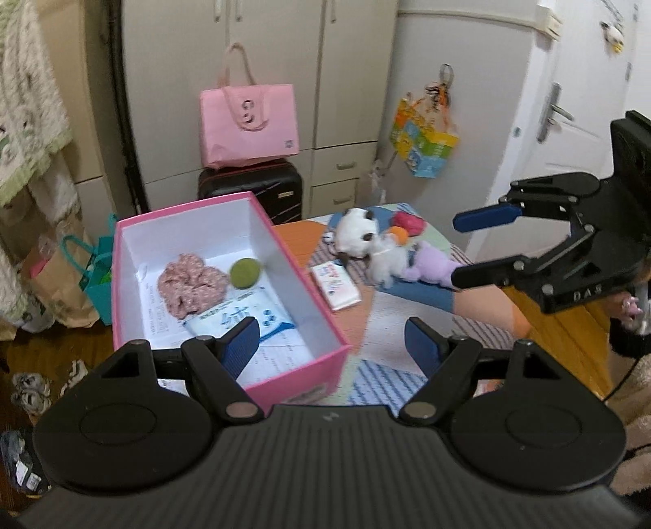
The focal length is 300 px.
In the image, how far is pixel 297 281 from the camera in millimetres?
330

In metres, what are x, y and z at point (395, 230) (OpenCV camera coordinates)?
(0.115, -0.035, 0.513)

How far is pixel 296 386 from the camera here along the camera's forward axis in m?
0.249

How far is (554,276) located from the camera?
0.441 feet

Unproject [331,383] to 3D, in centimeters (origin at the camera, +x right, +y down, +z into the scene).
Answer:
(0.3, 13.5, 28.8)

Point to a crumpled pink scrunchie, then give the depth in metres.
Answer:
[191,289], 0.366 metres

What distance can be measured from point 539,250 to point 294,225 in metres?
1.384

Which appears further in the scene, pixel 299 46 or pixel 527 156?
pixel 299 46

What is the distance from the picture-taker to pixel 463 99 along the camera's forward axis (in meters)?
0.871

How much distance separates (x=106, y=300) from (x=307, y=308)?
2.775ft

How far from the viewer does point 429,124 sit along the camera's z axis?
919 millimetres

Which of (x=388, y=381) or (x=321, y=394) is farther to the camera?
(x=388, y=381)

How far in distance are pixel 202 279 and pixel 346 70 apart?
103.6 cm

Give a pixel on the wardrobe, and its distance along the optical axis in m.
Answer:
[261,78], 0.918 m

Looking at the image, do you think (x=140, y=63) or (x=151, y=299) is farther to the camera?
(x=140, y=63)

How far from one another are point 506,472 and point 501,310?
0.480m

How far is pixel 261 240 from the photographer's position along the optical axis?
424 mm

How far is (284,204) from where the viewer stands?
1.023 meters

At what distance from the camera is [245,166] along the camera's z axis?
3.229ft

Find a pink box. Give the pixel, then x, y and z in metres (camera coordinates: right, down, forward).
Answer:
[285,248], at (-0.049, -0.003, 0.343)
